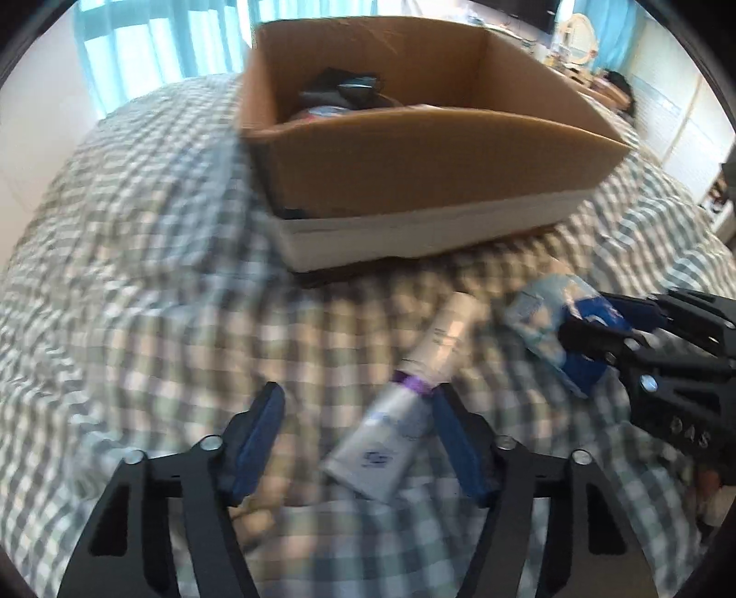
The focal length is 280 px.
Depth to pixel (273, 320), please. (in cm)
13.3
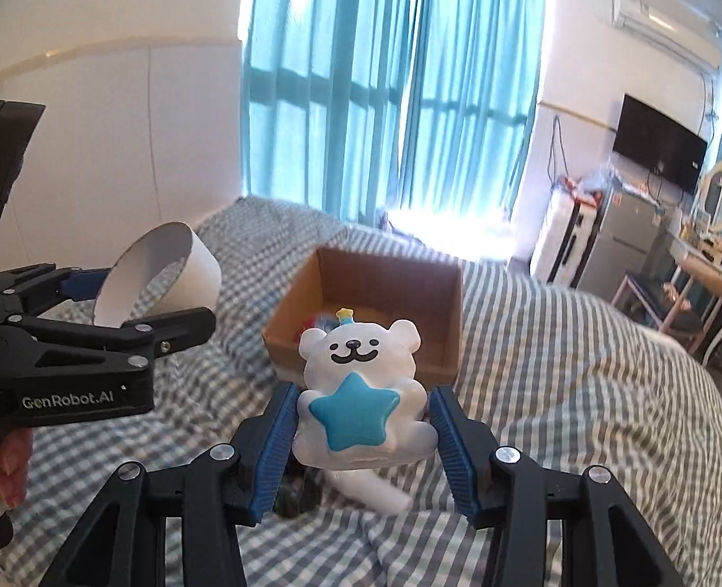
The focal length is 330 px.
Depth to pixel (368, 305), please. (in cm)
55.0
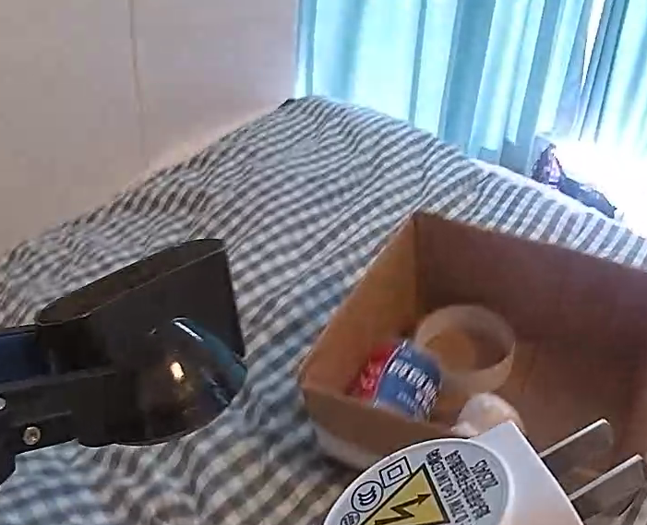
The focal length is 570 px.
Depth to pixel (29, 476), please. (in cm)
38.3
